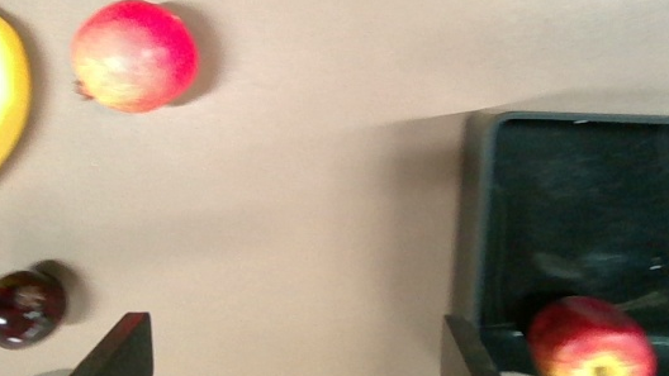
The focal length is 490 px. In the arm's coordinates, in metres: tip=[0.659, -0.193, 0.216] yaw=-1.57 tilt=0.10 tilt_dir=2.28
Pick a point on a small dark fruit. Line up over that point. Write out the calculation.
Small dark fruit: at (23, 307)
Where the gripper would land: (336, 190)
Error right in the image ≈ -0.238 m
Error up in the image ≈ -0.080 m
Image right, in the arm's axes = (cos(yaw), sin(yaw)) = (cos(-1.57), sin(-1.57)) = (0.001, -1.000)
Image up, in the arm's axes = (-sin(yaw), cos(yaw)) = (1.000, 0.001)
Move = error right × image right + error up × image up = -0.238 × (0.001, -1.000) + (-0.080) × (1.000, 0.001) = (-0.080, 0.238) m
New position = tip + move = (0.659, -0.193) + (-0.080, 0.238) = (0.579, 0.045) m
Distance to move = √((-0.080)² + 0.238²) = 0.251 m
Already lined up (within 0.02 m)? 0.251 ≥ 0.02, so no
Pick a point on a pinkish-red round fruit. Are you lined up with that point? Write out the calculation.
Pinkish-red round fruit: at (132, 55)
Where the gripper would land: (336, 190)
Error right in the image ≈ -0.121 m
Error up in the image ≈ 0.104 m
Image right, in the arm's axes = (cos(yaw), sin(yaw)) = (cos(-1.57), sin(-1.57)) = (0.001, -1.000)
Image up, in the arm's axes = (-sin(yaw), cos(yaw)) = (1.000, 0.001)
Move = error right × image right + error up × image up = -0.121 × (0.001, -1.000) + 0.104 × (1.000, 0.001) = (0.104, 0.121) m
New position = tip + move = (0.659, -0.193) + (0.104, 0.121) = (0.763, -0.072) m
Distance to move = √(0.104² + 0.121²) = 0.160 m
Lined up (within 0.02 m)? 0.160 ≥ 0.02, so no
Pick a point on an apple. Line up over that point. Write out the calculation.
Apple: at (592, 352)
Where the gripper would land: (336, 190)
Error right in the image ≈ 0.171 m
Error up in the image ≈ -0.096 m
Image right, in the arm's axes = (cos(yaw), sin(yaw)) = (cos(-1.57), sin(-1.57)) = (0.001, -1.000)
Image up, in the arm's axes = (-sin(yaw), cos(yaw)) = (1.000, 0.001)
Move = error right × image right + error up × image up = 0.171 × (0.001, -1.000) + (-0.096) × (1.000, 0.001) = (-0.096, -0.171) m
New position = tip + move = (0.659, -0.193) + (-0.096, -0.171) = (0.563, -0.364) m
Distance to move = √((-0.096)² + (-0.171)²) = 0.196 m
Already lined up (within 0.02 m)? 0.196 ≥ 0.02, so no
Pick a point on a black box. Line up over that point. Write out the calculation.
Black box: at (602, 213)
Where the gripper would land: (336, 190)
Error right in the image ≈ 0.201 m
Error up in the image ≈ -0.018 m
Image right, in the arm's axes = (cos(yaw), sin(yaw)) = (cos(-1.57), sin(-1.57)) = (0.001, -1.000)
Image up, in the arm's axes = (-sin(yaw), cos(yaw)) = (1.000, 0.001)
Move = error right × image right + error up × image up = 0.201 × (0.001, -1.000) + (-0.018) × (1.000, 0.001) = (-0.018, -0.201) m
New position = tip + move = (0.659, -0.193) + (-0.018, -0.201) = (0.641, -0.394) m
Distance to move = √((-0.018)² + (-0.201)²) = 0.202 m
Already lined up (within 0.02 m)? 0.202 ≥ 0.02, so no
